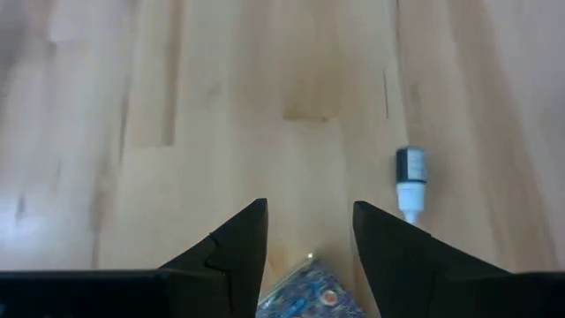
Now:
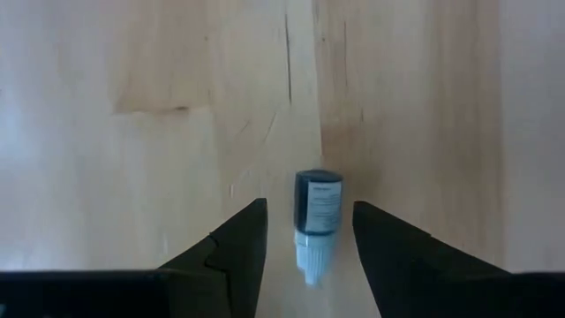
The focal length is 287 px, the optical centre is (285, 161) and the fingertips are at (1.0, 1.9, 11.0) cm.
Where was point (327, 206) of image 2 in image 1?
[420, 163]
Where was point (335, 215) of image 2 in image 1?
[425, 170]
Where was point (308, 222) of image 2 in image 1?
[409, 173]
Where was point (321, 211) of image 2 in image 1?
[417, 166]
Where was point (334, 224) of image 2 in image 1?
[425, 176]
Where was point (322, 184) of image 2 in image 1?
[415, 150]
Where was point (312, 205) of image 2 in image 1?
[411, 162]
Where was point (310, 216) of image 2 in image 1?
[410, 169]
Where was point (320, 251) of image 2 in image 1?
[418, 193]
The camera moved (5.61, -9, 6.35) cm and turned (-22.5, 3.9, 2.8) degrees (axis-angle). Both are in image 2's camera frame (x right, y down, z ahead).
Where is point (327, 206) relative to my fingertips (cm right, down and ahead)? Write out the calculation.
In image 1: (420, 163)
Lens distortion: small
With the camera's turn undone = (420, 163) rotated by (22.5, -3.9, -2.8) degrees = (404, 39)
Disparity in y = 39 - 206 = -167 px
Pixels from centre = 39 - 161 = -122 px
Depth = (focal length * move down - pixels from centre * move ahead) / disparity = (287 * (-9) - (-122) * 6.35) / (-167) = (-2583 - (-774.7)) / (-167) = -1808.3 / (-167) = 10.8 cm
Right of the camera = (x - centre x) * depth / focal length = (327 - 285) * 10.8 / 287 = 1.6 cm
Down from the camera = (y - centre y) * depth / focal length = (206 - 161) * 10.8 / 287 = 1.7 cm
From the fingertips = (right, down, depth) - fingertips = (1.6, 1.7, 10.8) - (1.0, 1.9, 11.0) = (0.6, -0.2, -0.2) cm
Between the fingers? yes
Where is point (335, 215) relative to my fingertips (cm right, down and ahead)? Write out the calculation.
In image 1: (425, 170)
Lens distortion: small
With the camera's turn undone = (425, 170) rotated by (22.5, -3.9, -2.8) degrees = (408, 47)
Disparity in y = 47 - 215 = -168 px
Pixels from centre = 47 - 161 = -114 px
Depth = (focal length * move down - pixels from centre * move ahead) / disparity = (287 * (-9) - (-114) * 6.35) / (-168) = (-2583 - (-723.9)) / (-168) = -1859.1 / (-168) = 11.1 cm
Right of the camera = (x - centre x) * depth / focal length = (335 - 285) * 11.1 / 287 = 1.9 cm
Down from the camera = (y - centre y) * depth / focal length = (215 - 161) * 11.1 / 287 = 2.1 cm
From the fingertips = (right, down, depth) - fingertips = (1.9, 2.1, 11.1) - (1.0, 1.9, 11.0) = (0.9, 0.2, 0.1) cm
Between the fingers? yes
